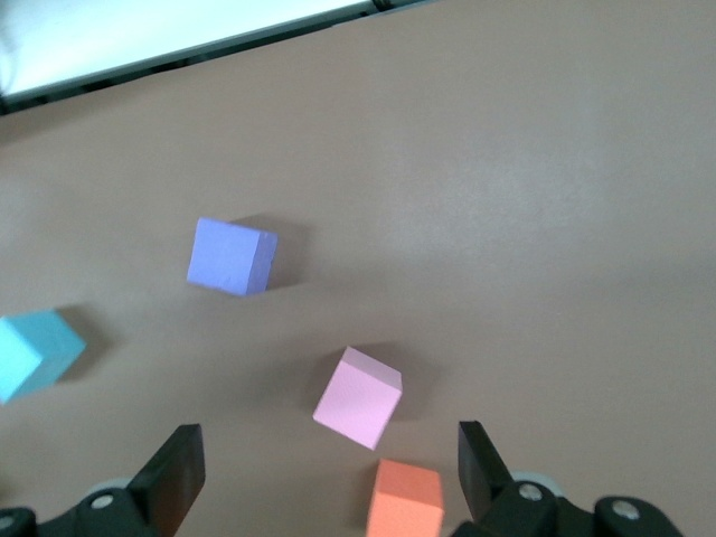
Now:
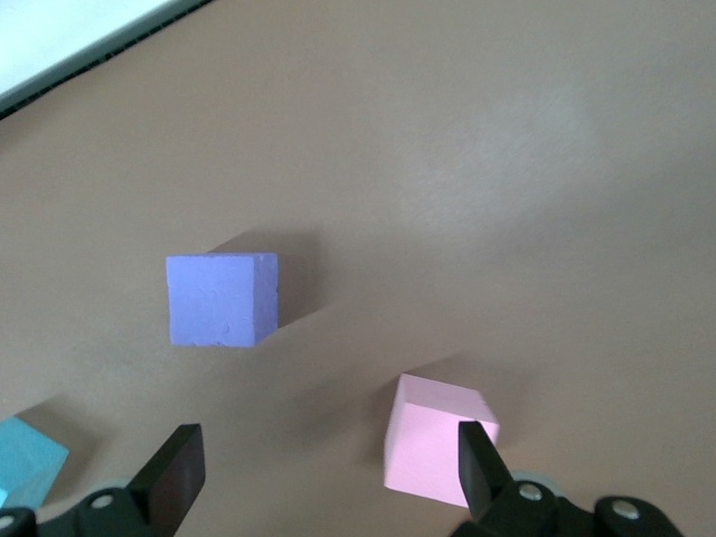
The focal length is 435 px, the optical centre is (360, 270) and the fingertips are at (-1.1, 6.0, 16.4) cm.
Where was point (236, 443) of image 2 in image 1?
[213, 370]
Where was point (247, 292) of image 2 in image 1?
[249, 257]
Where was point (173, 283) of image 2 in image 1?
[199, 237]
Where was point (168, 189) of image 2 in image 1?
[211, 168]
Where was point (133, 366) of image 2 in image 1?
[151, 293]
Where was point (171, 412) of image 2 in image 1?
[170, 334]
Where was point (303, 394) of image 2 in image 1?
[272, 343]
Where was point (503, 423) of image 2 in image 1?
[414, 401]
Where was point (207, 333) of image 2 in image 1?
[213, 279]
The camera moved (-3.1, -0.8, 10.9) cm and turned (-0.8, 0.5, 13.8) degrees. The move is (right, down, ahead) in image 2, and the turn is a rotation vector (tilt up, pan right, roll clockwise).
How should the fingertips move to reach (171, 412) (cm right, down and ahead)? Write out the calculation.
Same point in image 1: (170, 334)
Lens distortion: small
With the camera's turn undone = (170, 334) rotated by (0.8, -0.5, -13.8) degrees = (186, 372)
Parallax in y = 372 - 412 = -40 px
Pixels from centre = 372 - 270 = 102 px
Depth = (focal length * move down - pixels from centre * move ahead) / parallax = (435 * (-0.8) - 102 * 10.9) / (-40) = (-348 - 1111.8) / (-40) = -1459.8 / (-40) = 36.5 cm
Right of the camera ≈ -16.0 cm
Down from the camera ≈ 12.0 cm
From the fingertips = (right, down, depth) - fingertips = (-16.0, 12.0, 36.5) - (-1.1, 6.0, 16.4) = (-14.9, 6.0, 20.1) cm
Between the fingers? no
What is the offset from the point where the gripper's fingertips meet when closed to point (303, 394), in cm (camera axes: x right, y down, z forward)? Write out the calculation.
Same point in image 1: (272, 343)
Lens distortion: small
With the camera's turn undone = (272, 343) rotated by (0.8, -0.5, -13.8) degrees = (288, 356)
Parallax in y = 356 - 394 = -38 px
Pixels from centre = 356 - 270 = 86 px
Depth = (focal length * move down - pixels from centre * move ahead) / parallax = (435 * (-0.8) - 86 * 10.9) / (-38) = (-348 - 937.4) / (-38) = -1285.4 / (-38) = 33.8 cm
Right of the camera = (x - centre x) * depth / focal length = (303 - 360) * 33.8 / 435 = -4.4 cm
Down from the camera = (y - centre y) * depth / focal length = (394 - 270) * 33.8 / 435 = 9.6 cm
From the fingertips = (right, down, depth) - fingertips = (-4.4, 9.6, 33.8) - (-1.1, 6.0, 16.4) = (-3.3, 3.6, 17.4) cm
Between the fingers? no
